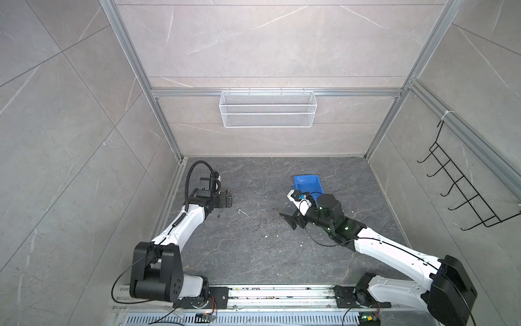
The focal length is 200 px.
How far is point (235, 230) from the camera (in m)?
0.925
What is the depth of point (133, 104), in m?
0.847
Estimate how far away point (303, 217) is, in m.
0.696
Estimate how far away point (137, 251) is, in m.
0.431
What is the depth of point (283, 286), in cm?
78.3
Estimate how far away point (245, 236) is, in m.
0.908
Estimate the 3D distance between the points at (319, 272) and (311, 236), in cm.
15.1
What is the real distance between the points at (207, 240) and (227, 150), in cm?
56.9
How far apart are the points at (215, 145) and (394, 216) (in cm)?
107.5
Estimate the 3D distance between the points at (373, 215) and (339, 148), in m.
0.448
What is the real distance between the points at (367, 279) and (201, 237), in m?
0.684
